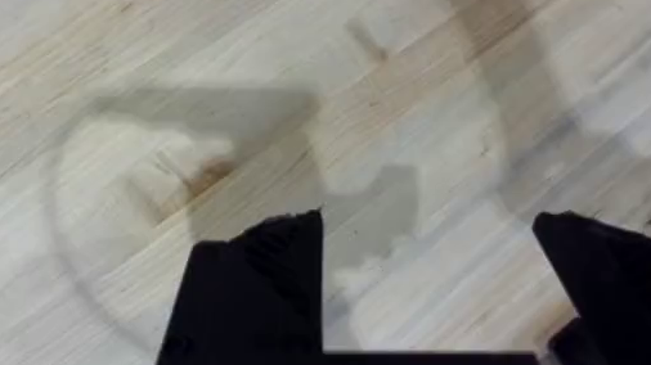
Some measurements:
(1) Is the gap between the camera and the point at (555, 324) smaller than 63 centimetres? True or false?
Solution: true
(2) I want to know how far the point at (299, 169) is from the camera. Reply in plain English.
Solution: The point at (299, 169) appears at a camera distance of 39.3 centimetres.
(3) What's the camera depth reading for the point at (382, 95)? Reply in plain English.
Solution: The depth at the point at (382, 95) is 40.8 centimetres.
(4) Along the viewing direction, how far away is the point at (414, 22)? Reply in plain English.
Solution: Along the camera's viewing axis, the point at (414, 22) is 41.2 centimetres out.
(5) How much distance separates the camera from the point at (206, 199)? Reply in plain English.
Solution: From the viewpoint of this photo, the point at (206, 199) is 37.6 centimetres away.
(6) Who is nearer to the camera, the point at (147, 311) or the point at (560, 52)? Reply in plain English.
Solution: Comparing the point at (147, 311) and the point at (560, 52), the smaller distance from the camera belongs to the point at (147, 311).
